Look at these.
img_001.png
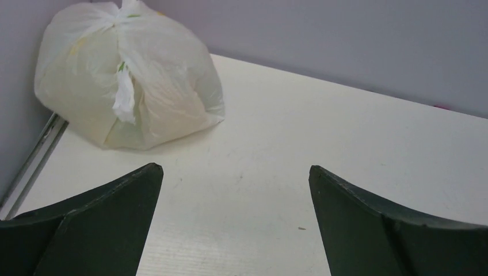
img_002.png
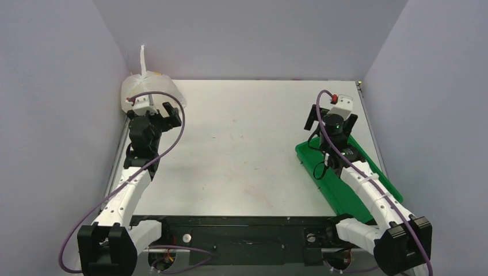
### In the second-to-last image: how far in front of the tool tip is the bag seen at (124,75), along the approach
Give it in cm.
About 17.1 cm along the axis.

